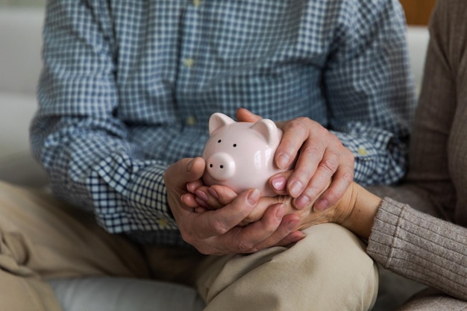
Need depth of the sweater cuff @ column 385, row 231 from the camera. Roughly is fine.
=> 90 centimeters.
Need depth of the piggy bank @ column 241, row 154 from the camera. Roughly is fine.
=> 83 centimeters.
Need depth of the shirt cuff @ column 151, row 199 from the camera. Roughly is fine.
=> 101 centimeters.
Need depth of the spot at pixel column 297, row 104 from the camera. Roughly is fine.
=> 115 centimeters.
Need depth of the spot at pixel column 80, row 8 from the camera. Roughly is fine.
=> 117 centimeters.
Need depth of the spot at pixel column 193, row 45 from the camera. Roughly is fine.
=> 116 centimeters.
